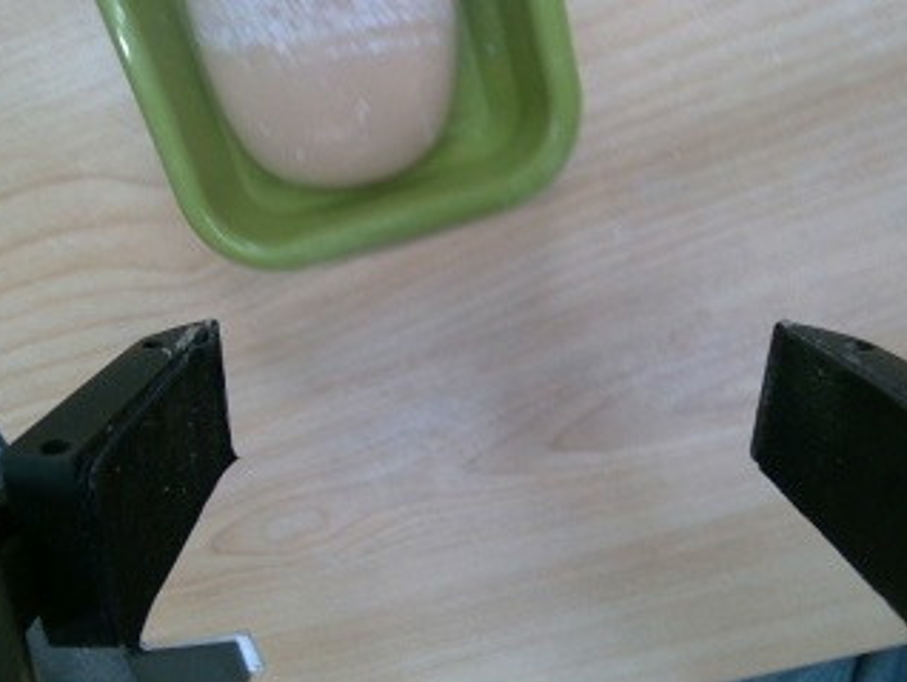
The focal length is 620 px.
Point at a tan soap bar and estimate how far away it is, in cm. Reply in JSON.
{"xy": [329, 69], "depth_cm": 13.0}
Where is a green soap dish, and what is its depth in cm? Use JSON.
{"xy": [278, 224], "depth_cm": 14.8}
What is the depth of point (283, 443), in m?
0.205
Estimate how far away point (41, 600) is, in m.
0.066
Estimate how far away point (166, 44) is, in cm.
14.0
